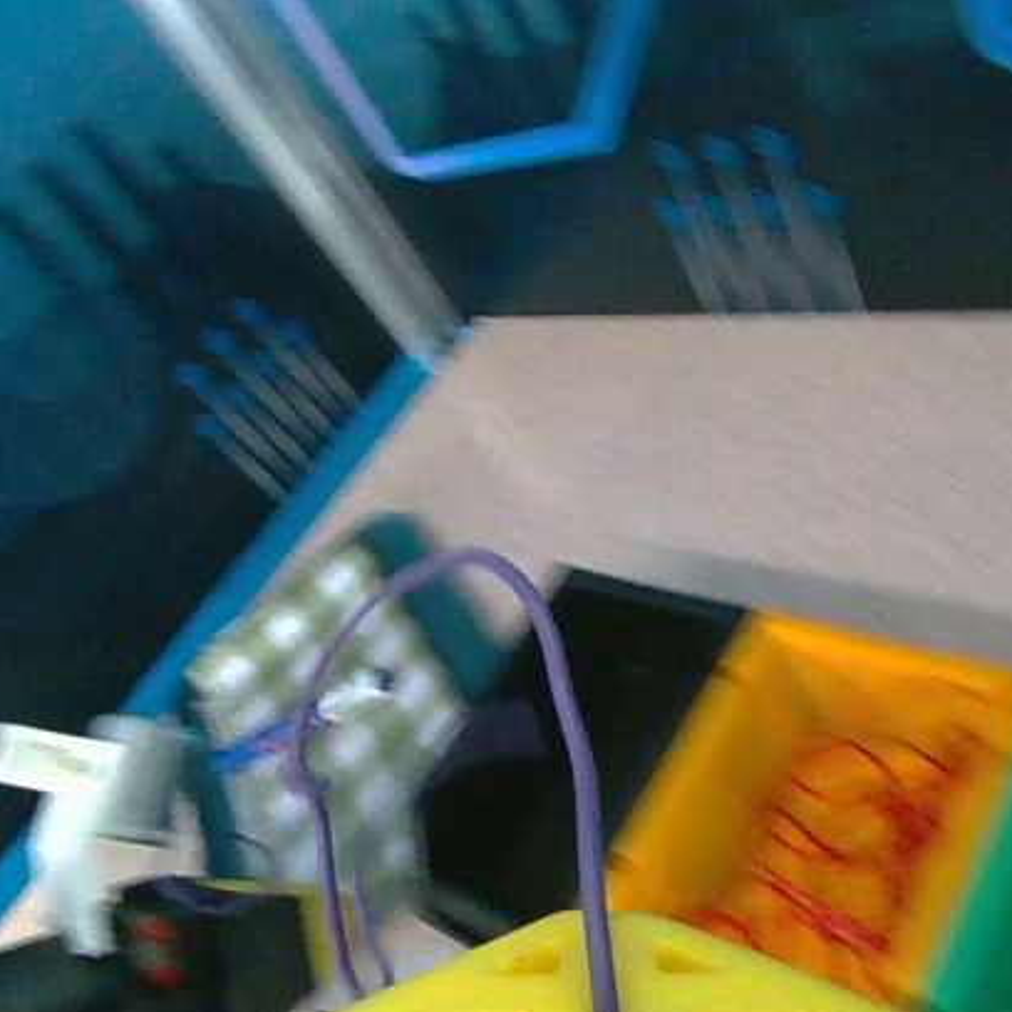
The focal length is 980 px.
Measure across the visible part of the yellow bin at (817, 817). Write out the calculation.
Physical size ≈ 12.2 cm
Opposite edges: (677, 741), (984, 847)
Apparent size = √((984 - 677)² + (847 - 741)²) = 325 px
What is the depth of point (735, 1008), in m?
0.071
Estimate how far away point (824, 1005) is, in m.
0.071
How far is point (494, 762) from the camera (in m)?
0.471
